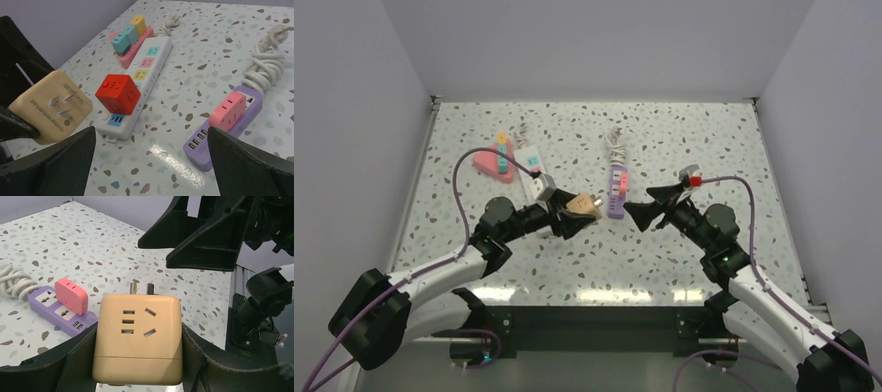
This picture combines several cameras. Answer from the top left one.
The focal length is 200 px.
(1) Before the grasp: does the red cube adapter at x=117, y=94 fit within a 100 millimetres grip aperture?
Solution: Yes
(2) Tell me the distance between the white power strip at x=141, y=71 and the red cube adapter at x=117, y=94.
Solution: 134 millimetres
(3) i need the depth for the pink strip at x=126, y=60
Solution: 538 millimetres
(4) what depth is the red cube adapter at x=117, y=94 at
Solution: 369 millimetres
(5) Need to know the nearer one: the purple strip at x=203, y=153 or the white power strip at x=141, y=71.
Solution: The purple strip
